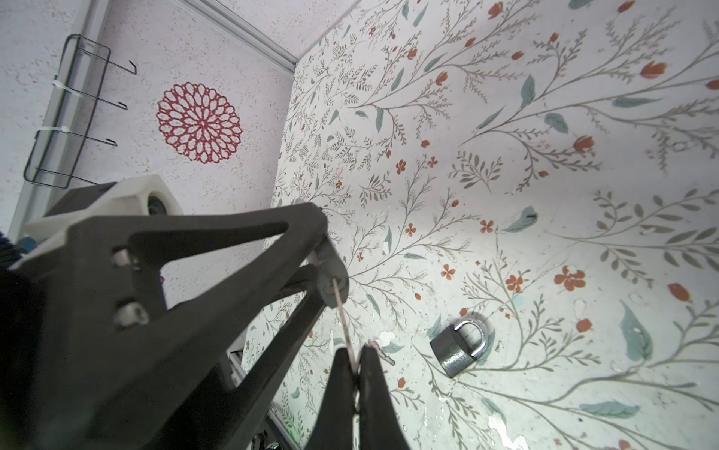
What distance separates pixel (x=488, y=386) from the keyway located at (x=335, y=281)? 184 millimetres
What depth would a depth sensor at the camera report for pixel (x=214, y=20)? 593 millimetres
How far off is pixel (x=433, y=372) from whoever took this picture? 240 millimetres
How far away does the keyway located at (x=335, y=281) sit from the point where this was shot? 104 millimetres
